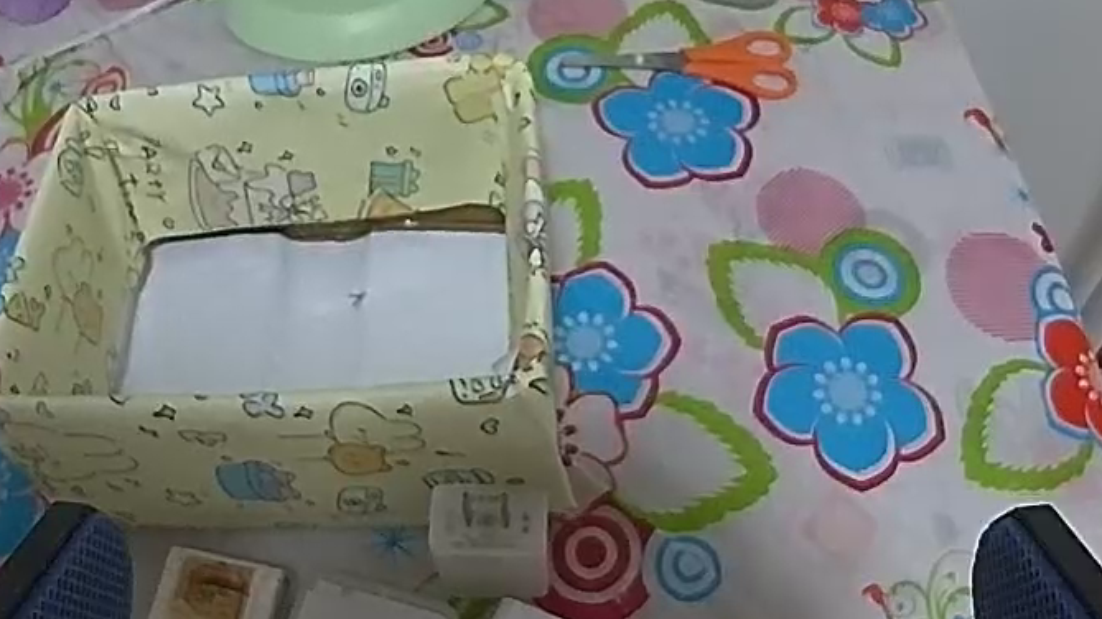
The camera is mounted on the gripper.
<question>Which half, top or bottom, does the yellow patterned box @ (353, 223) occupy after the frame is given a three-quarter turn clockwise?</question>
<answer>Bottom</answer>
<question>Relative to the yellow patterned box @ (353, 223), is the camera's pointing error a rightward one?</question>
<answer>Yes</answer>
